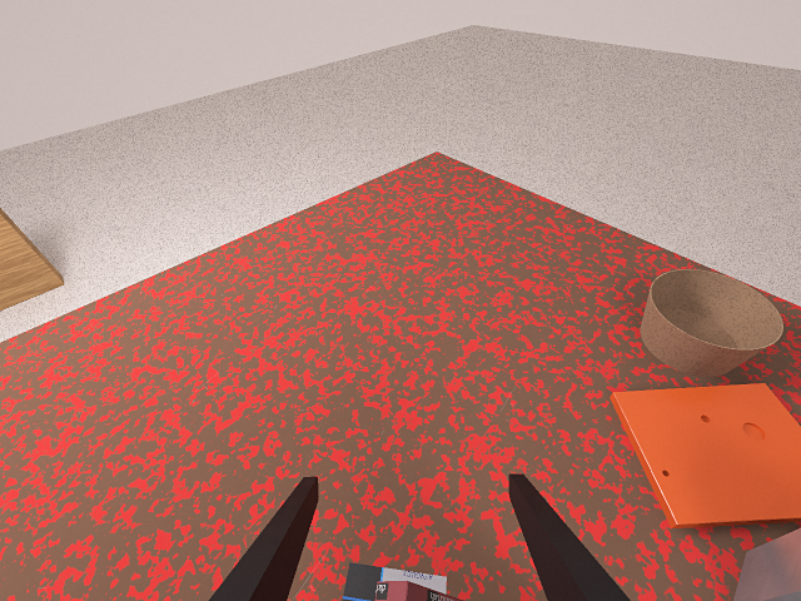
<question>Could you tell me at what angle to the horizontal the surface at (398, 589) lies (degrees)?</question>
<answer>42 degrees.</answer>
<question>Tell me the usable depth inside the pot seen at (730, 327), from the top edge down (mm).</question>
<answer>55 mm.</answer>
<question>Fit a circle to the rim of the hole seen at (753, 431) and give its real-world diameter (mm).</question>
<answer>17 mm.</answer>
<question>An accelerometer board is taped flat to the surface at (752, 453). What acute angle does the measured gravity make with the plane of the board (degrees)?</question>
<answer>90 degrees.</answer>
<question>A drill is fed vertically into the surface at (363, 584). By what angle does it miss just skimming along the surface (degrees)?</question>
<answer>90 degrees.</answer>
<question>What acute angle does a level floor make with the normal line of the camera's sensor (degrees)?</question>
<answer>45 degrees.</answer>
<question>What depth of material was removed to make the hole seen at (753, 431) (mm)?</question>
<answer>3 mm.</answer>
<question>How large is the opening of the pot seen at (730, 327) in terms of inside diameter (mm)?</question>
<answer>114 mm.</answer>
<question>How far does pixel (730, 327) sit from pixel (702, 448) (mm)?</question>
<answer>174 mm.</answer>
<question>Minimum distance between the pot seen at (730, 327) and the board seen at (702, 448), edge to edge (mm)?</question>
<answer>15 mm.</answer>
